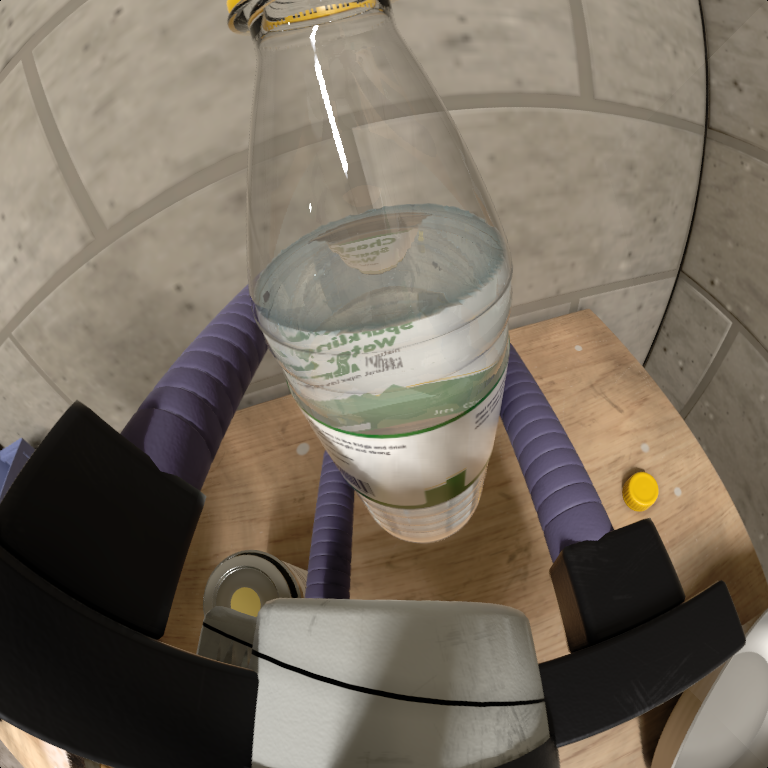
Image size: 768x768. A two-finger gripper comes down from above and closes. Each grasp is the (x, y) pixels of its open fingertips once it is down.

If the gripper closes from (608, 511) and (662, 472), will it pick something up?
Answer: Yes

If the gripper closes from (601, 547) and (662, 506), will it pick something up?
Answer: No

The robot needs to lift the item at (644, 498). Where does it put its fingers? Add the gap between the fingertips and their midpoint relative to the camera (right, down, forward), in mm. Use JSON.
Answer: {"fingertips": [[620, 470], [655, 516]], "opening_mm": 52, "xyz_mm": [207, 89, 200]}

